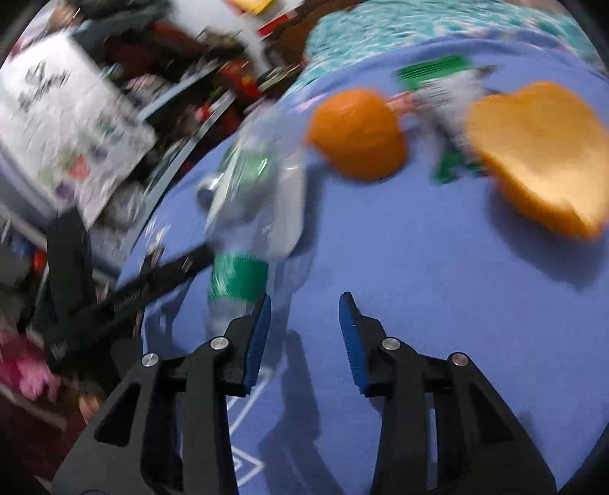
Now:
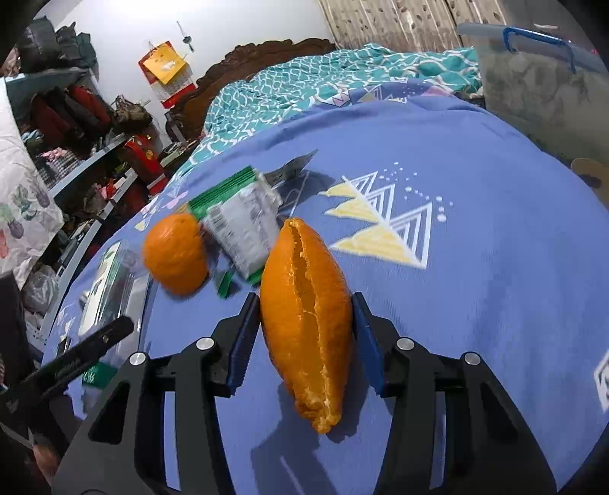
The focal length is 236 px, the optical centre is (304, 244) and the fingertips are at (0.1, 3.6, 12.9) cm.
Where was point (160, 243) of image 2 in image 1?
[344, 114]
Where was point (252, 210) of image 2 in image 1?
[475, 94]
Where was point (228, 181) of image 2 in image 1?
[434, 64]
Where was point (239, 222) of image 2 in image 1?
[463, 101]
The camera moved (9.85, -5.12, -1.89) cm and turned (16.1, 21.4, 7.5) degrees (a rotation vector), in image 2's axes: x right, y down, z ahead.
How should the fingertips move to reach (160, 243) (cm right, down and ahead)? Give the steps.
In image 1: (344, 114)
Lens distortion: too large to triangulate
Estimated depth: about 19.8 cm
Right of the camera: about -14.0 cm
Down from the camera: about -0.2 cm
From the fingertips = (right, down, depth) - fingertips = (-14.0, -0.2, 19.8) - (0.1, 3.6, 12.9) = (-14.1, -3.8, 6.9) cm
Would closing now pinch that exact spot? no
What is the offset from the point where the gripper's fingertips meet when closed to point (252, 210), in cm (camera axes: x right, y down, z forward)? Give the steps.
In image 1: (475, 94)
Lens distortion: too large to triangulate
Estimated depth: about 18.5 cm
Right of the camera = (x - centre x) * depth / focal length = (252 - 304) * 18.5 / 236 = -4.1 cm
Down from the camera = (y - centre y) * depth / focal length = (210 - 244) * 18.5 / 236 = -2.7 cm
From the fingertips = (right, down, depth) - fingertips = (-4.1, -2.7, 18.5) - (0.1, 3.6, 12.9) = (-4.2, -6.3, 5.6) cm
Would closing now pinch that exact spot? no
